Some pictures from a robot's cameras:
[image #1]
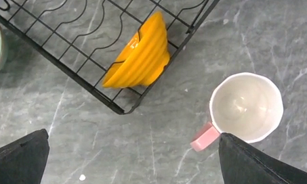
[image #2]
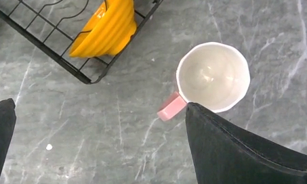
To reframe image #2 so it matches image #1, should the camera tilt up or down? up
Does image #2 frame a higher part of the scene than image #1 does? no
